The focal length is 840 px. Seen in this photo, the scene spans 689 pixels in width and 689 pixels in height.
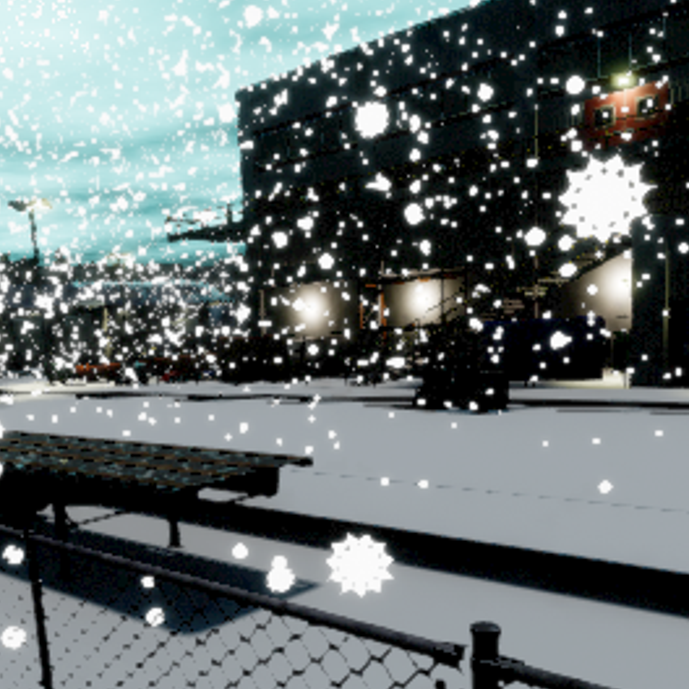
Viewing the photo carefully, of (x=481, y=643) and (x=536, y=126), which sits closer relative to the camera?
(x=481, y=643)

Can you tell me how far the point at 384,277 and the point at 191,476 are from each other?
31414 mm

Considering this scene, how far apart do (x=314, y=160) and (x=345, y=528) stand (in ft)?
116

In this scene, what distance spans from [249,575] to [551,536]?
12.3 feet

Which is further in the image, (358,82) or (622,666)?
(358,82)

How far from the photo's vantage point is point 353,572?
1102 millimetres

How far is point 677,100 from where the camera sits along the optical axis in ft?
112

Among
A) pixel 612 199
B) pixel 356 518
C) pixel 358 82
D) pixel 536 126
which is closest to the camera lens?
pixel 612 199

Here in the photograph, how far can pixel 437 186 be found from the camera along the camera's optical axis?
3662 centimetres

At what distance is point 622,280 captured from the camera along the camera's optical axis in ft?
116

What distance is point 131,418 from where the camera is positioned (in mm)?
28517

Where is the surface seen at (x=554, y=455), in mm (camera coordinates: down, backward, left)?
(2363, -17332, -4084)

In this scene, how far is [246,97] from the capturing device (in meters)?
47.2

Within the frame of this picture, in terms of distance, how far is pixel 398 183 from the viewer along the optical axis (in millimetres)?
41717

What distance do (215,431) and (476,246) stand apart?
17857 millimetres

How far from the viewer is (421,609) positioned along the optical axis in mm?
9073

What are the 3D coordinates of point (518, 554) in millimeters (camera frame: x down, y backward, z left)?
(2503, -9816, -1973)

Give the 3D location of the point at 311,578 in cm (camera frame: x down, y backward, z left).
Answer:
(300, -1032, 43)

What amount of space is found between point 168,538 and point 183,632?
4207mm

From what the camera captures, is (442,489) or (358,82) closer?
(442,489)

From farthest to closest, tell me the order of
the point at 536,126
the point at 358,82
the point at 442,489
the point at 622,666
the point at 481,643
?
the point at 358,82 → the point at 536,126 → the point at 442,489 → the point at 622,666 → the point at 481,643

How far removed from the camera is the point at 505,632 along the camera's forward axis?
833 centimetres

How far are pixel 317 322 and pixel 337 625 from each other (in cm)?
4307
